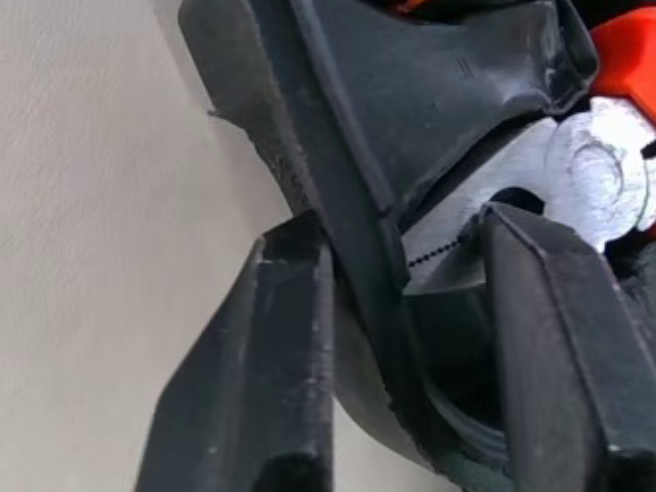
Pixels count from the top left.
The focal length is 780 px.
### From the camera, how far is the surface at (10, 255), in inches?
That's 4.3 inches.

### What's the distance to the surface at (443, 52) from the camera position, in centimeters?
About 10.2 centimeters from the camera.

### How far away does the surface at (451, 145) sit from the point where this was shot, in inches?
The camera is 4.0 inches from the surface at (451, 145).

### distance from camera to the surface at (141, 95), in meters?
Approximately 0.117 meters.

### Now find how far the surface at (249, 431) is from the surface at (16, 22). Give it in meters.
roughly 0.076 meters

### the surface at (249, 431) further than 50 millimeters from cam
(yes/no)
yes

